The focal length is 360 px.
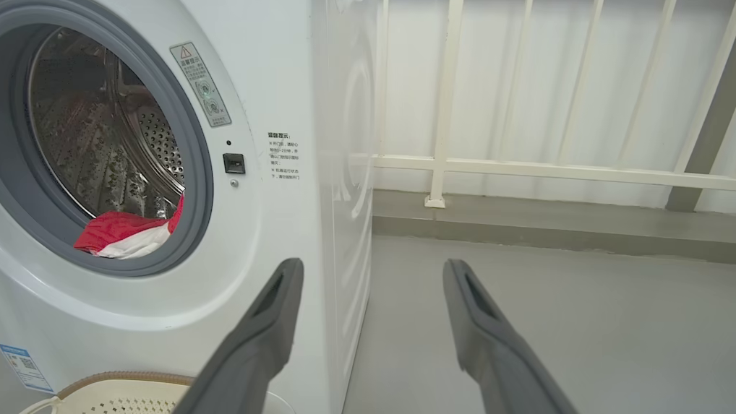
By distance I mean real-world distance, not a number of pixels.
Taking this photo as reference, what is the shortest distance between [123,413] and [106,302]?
0.191 metres

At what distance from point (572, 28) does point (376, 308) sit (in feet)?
3.506

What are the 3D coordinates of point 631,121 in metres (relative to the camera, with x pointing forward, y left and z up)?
(1.149, -0.835, 0.270)

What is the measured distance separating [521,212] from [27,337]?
136.4 centimetres

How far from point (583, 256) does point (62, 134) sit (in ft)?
4.557

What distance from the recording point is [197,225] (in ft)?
1.370

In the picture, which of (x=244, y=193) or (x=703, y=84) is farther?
(x=703, y=84)

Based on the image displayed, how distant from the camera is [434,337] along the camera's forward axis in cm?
79.2

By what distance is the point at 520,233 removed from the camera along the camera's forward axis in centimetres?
119.1

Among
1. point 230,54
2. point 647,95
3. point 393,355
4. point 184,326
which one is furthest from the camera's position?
point 647,95

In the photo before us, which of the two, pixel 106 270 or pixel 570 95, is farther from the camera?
pixel 570 95

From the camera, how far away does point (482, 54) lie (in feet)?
4.065

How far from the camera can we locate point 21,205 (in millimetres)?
453

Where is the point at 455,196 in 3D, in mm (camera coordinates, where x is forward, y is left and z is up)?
(1442, -346, 39)

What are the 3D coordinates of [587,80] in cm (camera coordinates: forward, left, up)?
(118.6, -70.8, 40.8)

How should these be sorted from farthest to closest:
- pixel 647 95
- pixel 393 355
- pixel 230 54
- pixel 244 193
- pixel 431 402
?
pixel 647 95, pixel 393 355, pixel 431 402, pixel 244 193, pixel 230 54

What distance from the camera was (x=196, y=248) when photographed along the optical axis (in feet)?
1.432

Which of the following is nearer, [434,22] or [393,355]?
[393,355]

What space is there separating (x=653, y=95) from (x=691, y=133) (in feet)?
0.551

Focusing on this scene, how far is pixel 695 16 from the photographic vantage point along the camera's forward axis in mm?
1080

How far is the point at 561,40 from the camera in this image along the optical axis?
1.179 m

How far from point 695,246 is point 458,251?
74.3cm

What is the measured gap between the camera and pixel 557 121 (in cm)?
125.7
